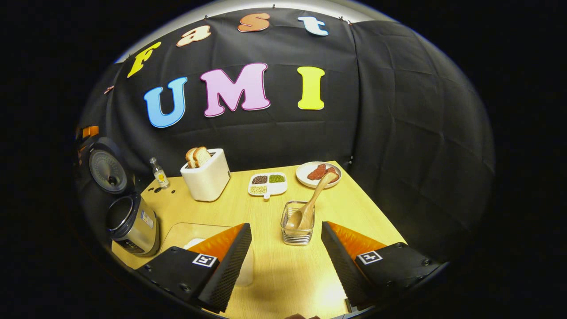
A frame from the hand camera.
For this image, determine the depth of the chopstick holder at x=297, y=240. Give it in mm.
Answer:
Estimated at 301 mm.
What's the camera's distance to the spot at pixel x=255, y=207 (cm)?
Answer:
Roughly 46.5 cm.
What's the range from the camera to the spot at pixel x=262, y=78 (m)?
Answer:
Around 0.615 m.
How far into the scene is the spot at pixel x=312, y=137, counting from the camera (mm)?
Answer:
The spot at pixel x=312, y=137 sits about 832 mm away.
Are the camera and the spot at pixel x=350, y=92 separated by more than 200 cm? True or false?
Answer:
False.
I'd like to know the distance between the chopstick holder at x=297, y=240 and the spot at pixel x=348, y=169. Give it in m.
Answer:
About 0.876 m.
